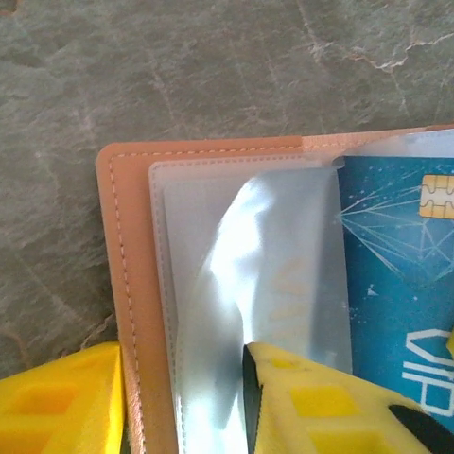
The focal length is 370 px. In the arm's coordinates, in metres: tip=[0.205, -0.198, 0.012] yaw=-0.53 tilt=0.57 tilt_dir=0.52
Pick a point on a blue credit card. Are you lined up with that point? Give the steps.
Blue credit card: at (415, 215)
Going straight down, the gripper lands at: (187, 365)
Gap right in the image ≈ 0.056 m
Gap up in the image ≈ 0.037 m
Image right, in the arm's axes = (cos(yaw), sin(yaw)) = (cos(-0.53), sin(-0.53)) = (0.863, -0.506)
Image up, in the arm's axes = (-sin(yaw), cos(yaw)) = (0.506, 0.863)
Move = gap right × image right + gap up × image up = 0.056 × (0.863, -0.506) + 0.037 × (0.506, 0.863) = (0.067, 0.004) m
Goal = tip + move = (0.205, -0.198) + (0.067, 0.004) = (0.272, -0.194) m
Distance to move = √(0.067² + 0.004²) = 0.067 m
Lined up (within 0.02 m)? 0.067 ≥ 0.02, so no
